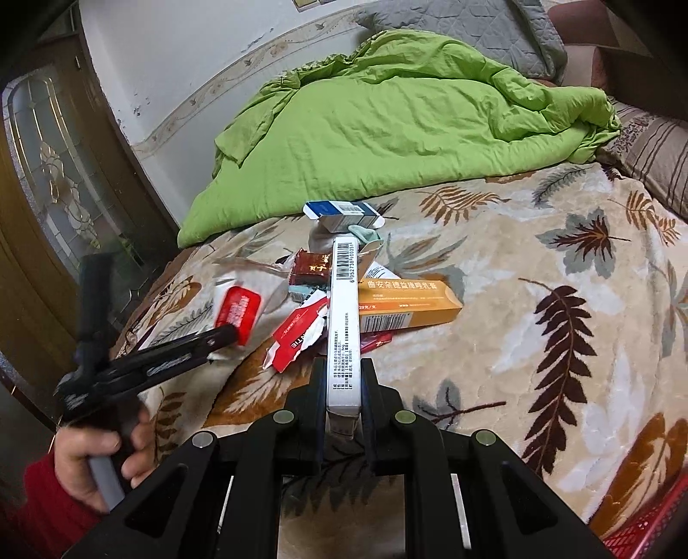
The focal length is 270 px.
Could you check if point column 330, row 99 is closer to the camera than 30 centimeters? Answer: No
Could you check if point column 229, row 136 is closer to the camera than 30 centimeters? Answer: No
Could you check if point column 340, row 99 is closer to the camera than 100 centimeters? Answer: Yes
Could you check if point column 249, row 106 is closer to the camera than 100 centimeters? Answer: Yes
